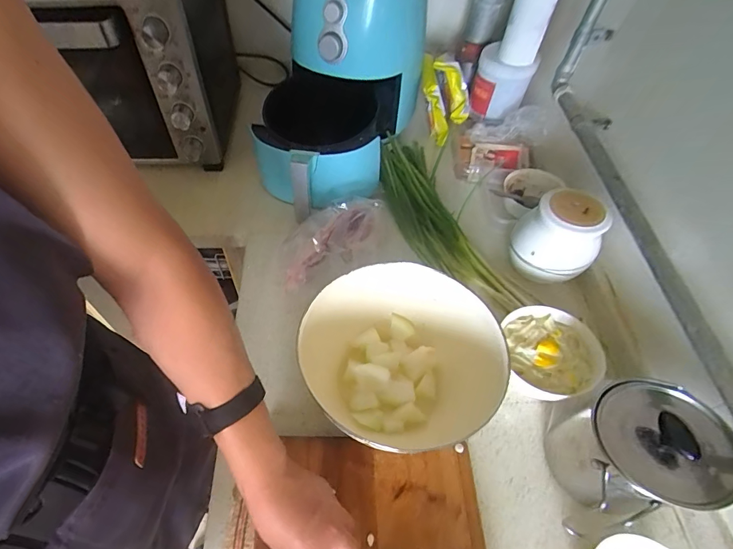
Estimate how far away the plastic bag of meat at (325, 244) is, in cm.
70.3
